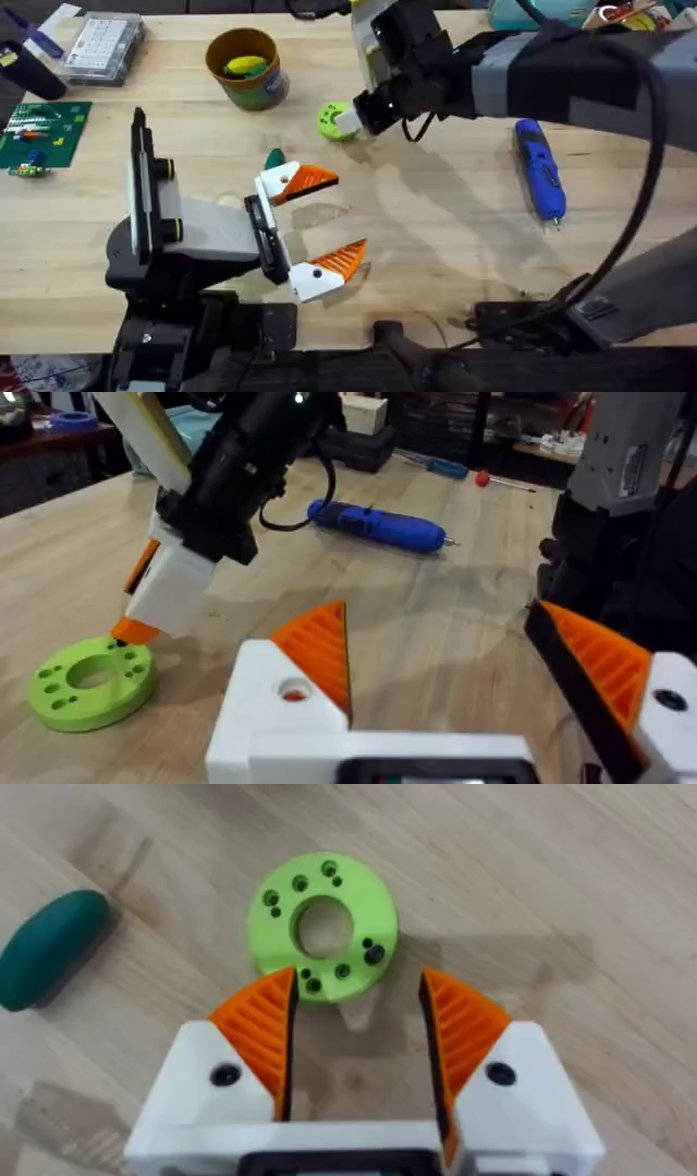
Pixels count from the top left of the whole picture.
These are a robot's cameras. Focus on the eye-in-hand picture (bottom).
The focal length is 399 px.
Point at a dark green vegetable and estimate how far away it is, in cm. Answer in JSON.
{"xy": [49, 948], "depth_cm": 22.8}
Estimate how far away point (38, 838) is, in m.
0.261
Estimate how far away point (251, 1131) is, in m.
0.114
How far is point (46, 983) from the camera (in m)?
0.241
